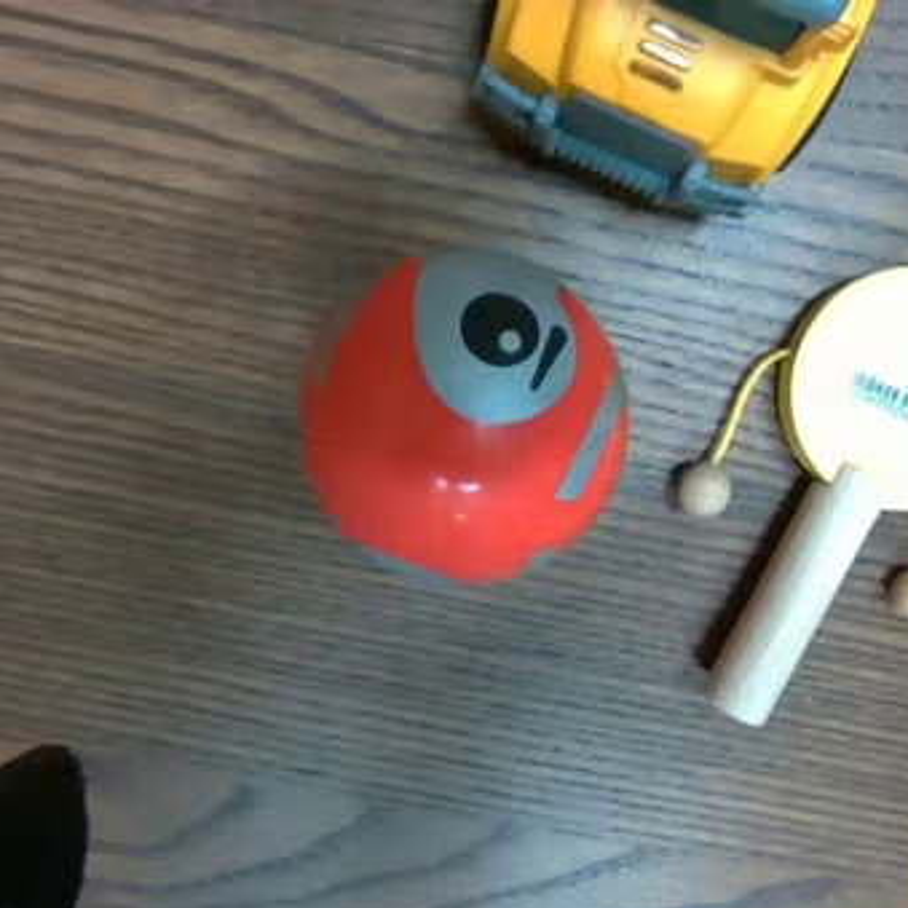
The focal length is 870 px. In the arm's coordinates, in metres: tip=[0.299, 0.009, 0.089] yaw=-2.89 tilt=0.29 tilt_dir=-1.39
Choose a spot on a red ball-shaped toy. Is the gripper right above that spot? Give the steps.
Red ball-shaped toy: pixel (467, 405)
Spot straight below the gripper: (503, 563)
Offset right in the image ≈ -0.007 m
Offset up in the image ≈ 0.039 m
Image right, in the arm's axes = (cos(yaw), sin(yaw)) = (cos(-2.89), sin(-2.89)) = (-0.969, -0.249)
Image up, in the arm's axes = (-sin(yaw), cos(yaw)) = (0.249, -0.969)
Move = offset right · image right + offset up · image up = -0.007 · (-0.969, -0.249) + 0.039 · (0.249, -0.969) = (0.016, -0.036) m
Target = tip + move = (0.299, 0.009) + (0.016, -0.036) = (0.315, -0.027) m
Distance to move = √(0.016² + (-0.036)²) = 0.039 m
Lined up (within 0.02 m)? 0.039 ≥ 0.02, so no
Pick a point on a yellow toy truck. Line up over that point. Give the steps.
Yellow toy truck: pixel (668, 92)
Spot straight below the gripper: (503, 563)
Offset right in the image ≈ 0.025 m
Offset up in the image ≈ 0.088 m
Image right, in the arm's axes = (cos(yaw), sin(yaw)) = (cos(-2.89), sin(-2.89)) = (-0.969, -0.249)
Image up, in the arm's axes = (-sin(yaw), cos(yaw)) = (0.249, -0.969)
Move = offset right · image right + offset up · image up = 0.025 · (-0.969, -0.249) + 0.088 · (0.249, -0.969) = (-0.002, -0.091) m
Target = tip + move = (0.299, 0.009) + (-0.002, -0.091) = (0.297, -0.082) m
Distance to move = √((-0.002)² + (-0.091)²) = 0.091 m
Lined up already (within 0.02 m)? 0.091 ≥ 0.02, so no
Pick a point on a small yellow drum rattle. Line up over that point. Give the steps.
Small yellow drum rattle: pixel (901, 360)
Spot straight below the gripper: (503, 563)
Offset right in the image ≈ 0.081 m
Offset up in the image ≈ 0.045 m
Image right, in the arm's axes = (cos(yaw), sin(yaw)) = (cos(-2.89), sin(-2.89)) = (-0.969, -0.249)
Image up, in the arm's axes = (-sin(yaw), cos(yaw)) = (0.249, -0.969)
Move = offset right · image right + offset up · image up = 0.081 · (-0.969, -0.249) + 0.045 · (0.249, -0.969) = (-0.067, -0.064) m
Target = tip + move = (0.299, 0.009) + (-0.067, -0.064) = (0.232, -0.055) m
Distance to move = √((-0.067)² + (-0.064)²) = 0.093 m
Lined up already (within 0.02 m)? 0.093 ≥ 0.02, so no
